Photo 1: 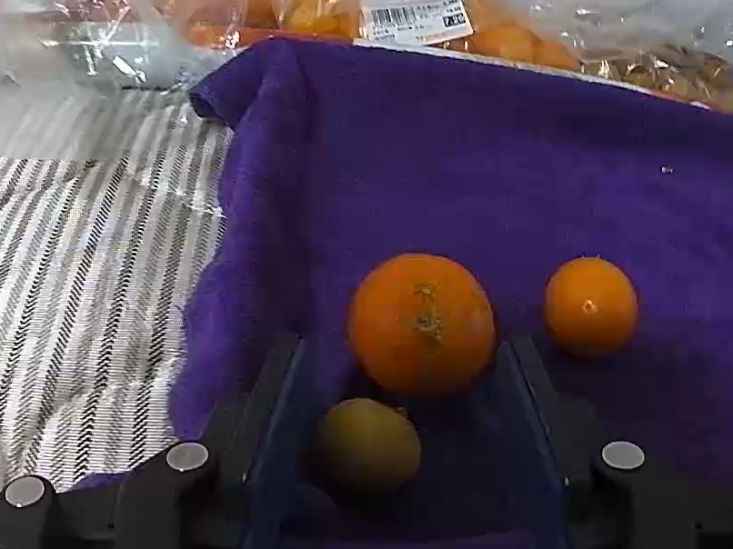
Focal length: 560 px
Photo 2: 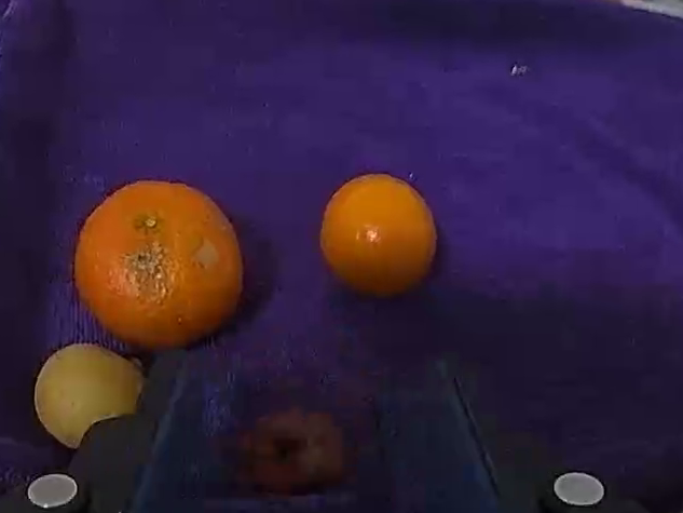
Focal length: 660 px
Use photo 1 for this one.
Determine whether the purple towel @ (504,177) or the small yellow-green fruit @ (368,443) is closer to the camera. Going with the small yellow-green fruit.
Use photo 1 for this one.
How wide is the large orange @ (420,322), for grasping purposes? Somewhere near 39 mm.
